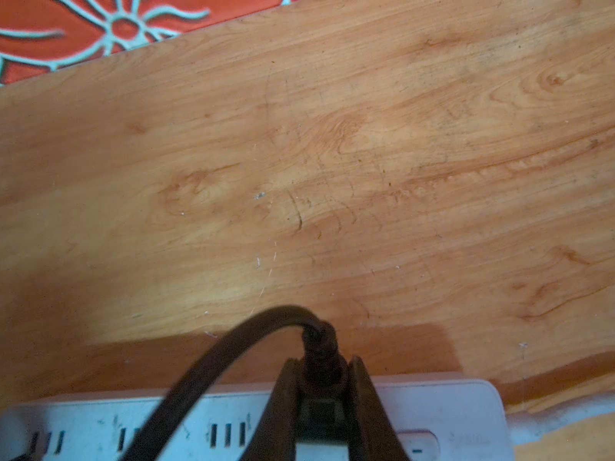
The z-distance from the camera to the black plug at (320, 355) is 0.080 m.
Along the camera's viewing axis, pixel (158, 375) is 0.155 m out.
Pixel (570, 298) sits 0.134 m from the camera.
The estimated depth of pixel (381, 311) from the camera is 0.147 m.
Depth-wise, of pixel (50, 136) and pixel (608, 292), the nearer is pixel (608, 292).
